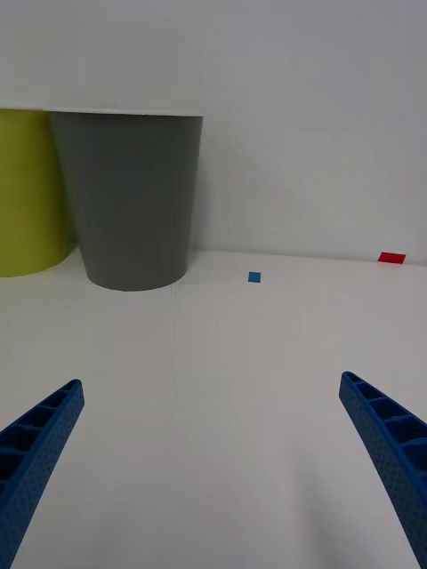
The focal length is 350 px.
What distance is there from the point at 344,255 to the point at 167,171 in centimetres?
37.9

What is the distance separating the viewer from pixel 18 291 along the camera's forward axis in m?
0.479

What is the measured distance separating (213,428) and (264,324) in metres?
0.174

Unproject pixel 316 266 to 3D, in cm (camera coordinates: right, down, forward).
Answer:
(18.3, -3.6, 60.2)

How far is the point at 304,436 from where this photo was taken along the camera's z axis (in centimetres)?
28.0

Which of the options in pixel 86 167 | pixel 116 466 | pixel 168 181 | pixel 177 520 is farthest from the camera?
pixel 168 181

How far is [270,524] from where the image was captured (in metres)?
0.218

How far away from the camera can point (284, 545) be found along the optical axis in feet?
0.680

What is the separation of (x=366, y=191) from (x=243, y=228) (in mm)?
217

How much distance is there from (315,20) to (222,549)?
0.610 meters

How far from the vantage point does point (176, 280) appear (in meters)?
0.528

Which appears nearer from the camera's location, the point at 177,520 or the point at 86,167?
the point at 177,520

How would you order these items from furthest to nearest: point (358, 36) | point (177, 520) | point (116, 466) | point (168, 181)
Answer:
point (358, 36)
point (168, 181)
point (116, 466)
point (177, 520)

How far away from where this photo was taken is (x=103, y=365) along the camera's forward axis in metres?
0.347

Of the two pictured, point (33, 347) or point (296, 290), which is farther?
point (296, 290)

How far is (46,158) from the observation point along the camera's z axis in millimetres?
481

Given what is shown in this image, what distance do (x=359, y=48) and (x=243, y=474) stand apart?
1.853ft

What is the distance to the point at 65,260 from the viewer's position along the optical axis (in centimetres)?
58.7

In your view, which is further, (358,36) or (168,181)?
(358,36)

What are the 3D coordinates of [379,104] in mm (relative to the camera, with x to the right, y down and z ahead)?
(256, -276, 523)

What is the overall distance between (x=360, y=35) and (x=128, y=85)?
1.126ft

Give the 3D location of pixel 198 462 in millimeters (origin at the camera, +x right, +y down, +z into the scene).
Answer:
(-8, 129, 255)

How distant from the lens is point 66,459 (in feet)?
0.830
